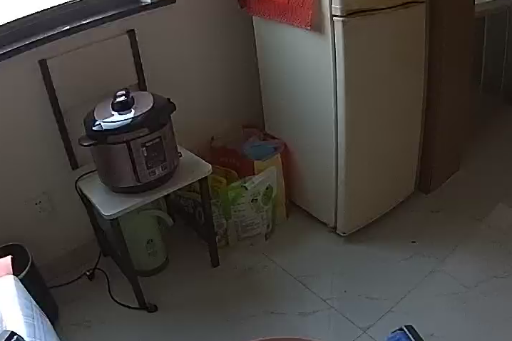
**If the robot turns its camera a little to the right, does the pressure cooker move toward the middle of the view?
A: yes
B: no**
B

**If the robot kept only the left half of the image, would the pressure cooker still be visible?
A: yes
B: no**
A

